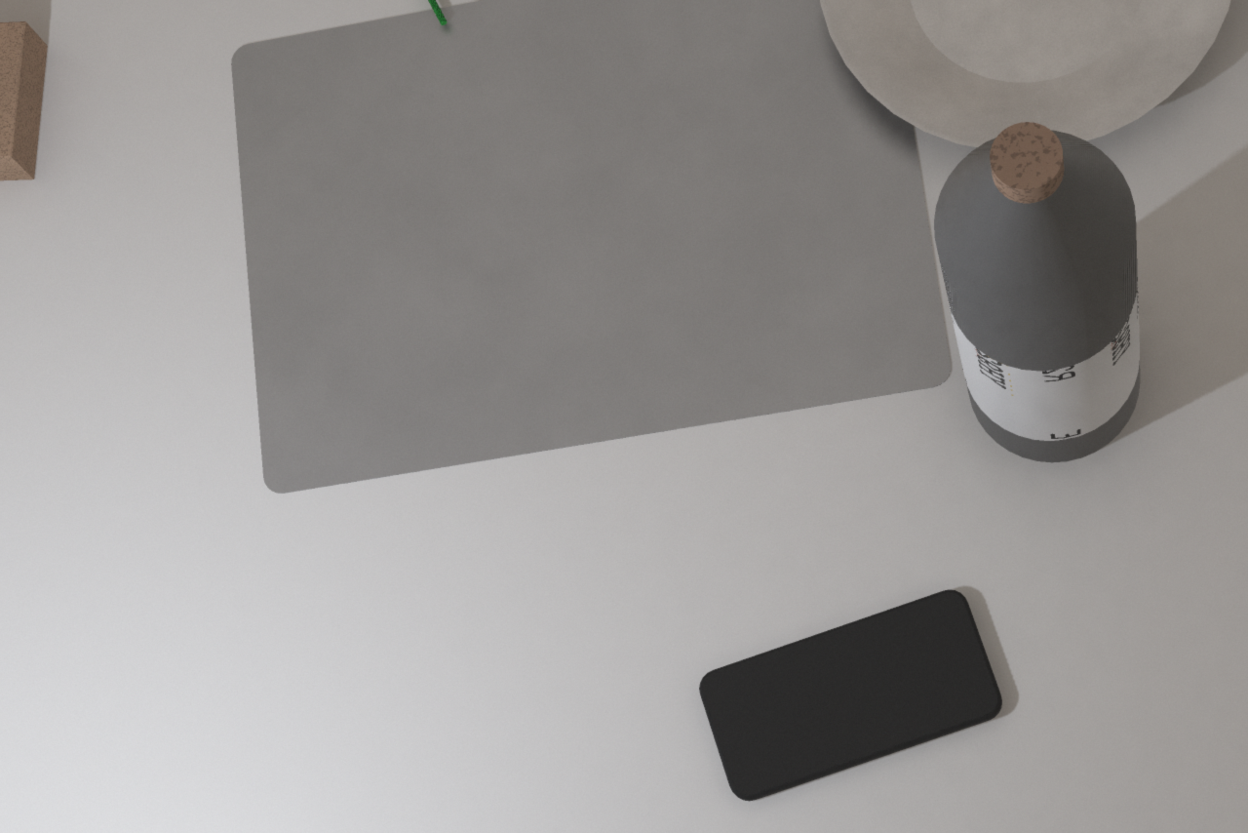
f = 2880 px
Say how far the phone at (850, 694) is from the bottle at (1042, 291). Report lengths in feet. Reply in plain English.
Straight-line distance, the phone at (850, 694) to the bottle at (1042, 291): 1.0 feet.

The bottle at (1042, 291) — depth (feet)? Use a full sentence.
The z-distance from the camera to the bottle at (1042, 291) is 4.1 feet.

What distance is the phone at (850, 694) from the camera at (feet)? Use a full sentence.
The camera sees the phone at (850, 694) at a depth of 4.7 feet.

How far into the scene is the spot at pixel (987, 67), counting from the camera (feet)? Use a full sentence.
The depth at the spot at pixel (987, 67) is 5.0 feet.

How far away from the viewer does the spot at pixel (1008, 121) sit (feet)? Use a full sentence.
Along the camera's viewing axis, the spot at pixel (1008, 121) is 5.0 feet out.

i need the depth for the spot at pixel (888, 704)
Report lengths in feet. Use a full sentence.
Relative to the camera, the spot at pixel (888, 704) sits at a depth of 4.7 feet.

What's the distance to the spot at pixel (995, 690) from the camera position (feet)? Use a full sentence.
The estimated depth of the spot at pixel (995, 690) from the camera is 4.7 feet.

